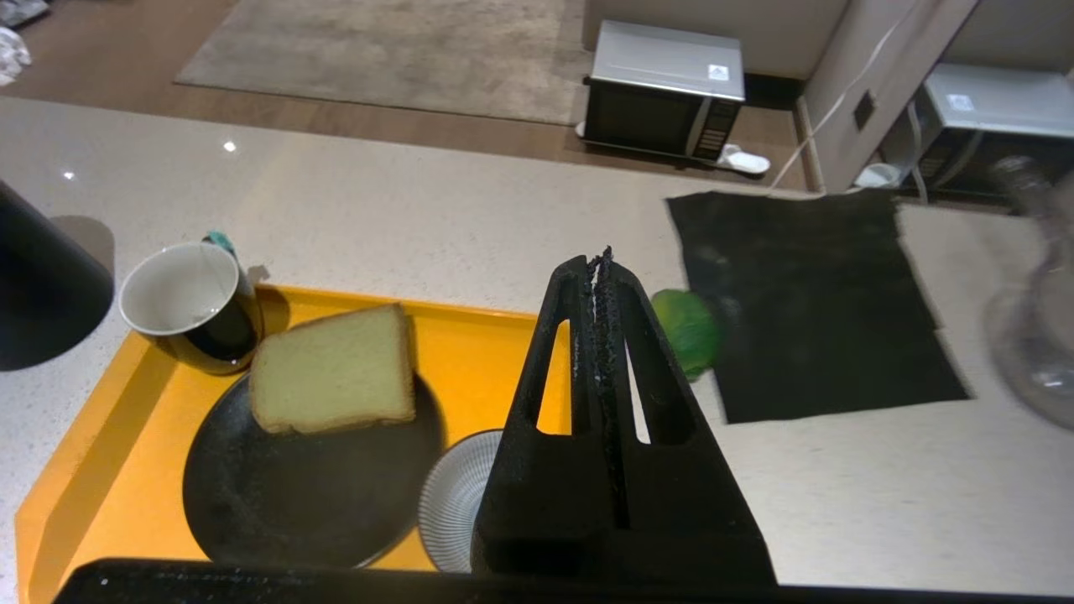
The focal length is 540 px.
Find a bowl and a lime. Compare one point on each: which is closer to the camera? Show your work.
Bowl: pixel (456, 496), depth ≈ 41.5 cm
Lime: pixel (693, 331), depth ≈ 47.7 cm
Compare the depths: 41.5 < 47.7
Answer: bowl
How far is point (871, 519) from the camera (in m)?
0.449
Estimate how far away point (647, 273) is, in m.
0.580
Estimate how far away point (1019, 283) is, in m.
0.591
